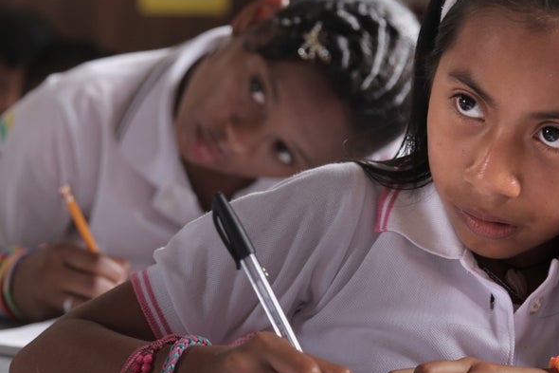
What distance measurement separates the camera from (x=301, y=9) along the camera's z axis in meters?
1.66

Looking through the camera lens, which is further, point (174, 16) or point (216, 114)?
point (174, 16)

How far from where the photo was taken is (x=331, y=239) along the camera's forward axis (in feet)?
3.85

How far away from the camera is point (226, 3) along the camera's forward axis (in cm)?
563

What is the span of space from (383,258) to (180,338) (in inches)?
9.3

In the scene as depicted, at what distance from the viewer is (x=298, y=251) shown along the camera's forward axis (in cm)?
116

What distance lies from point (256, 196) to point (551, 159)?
26 cm

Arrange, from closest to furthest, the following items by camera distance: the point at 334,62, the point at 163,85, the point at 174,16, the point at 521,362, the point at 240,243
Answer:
the point at 240,243
the point at 521,362
the point at 334,62
the point at 163,85
the point at 174,16

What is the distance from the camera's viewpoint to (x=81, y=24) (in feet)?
17.9

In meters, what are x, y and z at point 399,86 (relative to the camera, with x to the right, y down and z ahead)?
(0.15, -0.12, 1.60)

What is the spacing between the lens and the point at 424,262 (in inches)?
46.4

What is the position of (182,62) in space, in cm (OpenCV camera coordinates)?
(-14, -18, 190)

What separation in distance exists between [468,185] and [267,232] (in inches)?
7.2

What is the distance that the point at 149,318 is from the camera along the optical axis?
3.71 ft

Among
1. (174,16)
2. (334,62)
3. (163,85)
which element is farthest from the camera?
(174,16)

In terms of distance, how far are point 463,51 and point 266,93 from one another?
0.56 meters

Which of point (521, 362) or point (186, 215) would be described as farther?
point (186, 215)

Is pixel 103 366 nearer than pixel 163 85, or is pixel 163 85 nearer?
pixel 103 366

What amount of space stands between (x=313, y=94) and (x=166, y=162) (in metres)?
0.30

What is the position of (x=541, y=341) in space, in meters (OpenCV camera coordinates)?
(0.24, 0.14, 1.21)

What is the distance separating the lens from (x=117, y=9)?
18.0 feet

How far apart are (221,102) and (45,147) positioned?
0.94 feet

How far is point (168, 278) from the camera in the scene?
1.13m
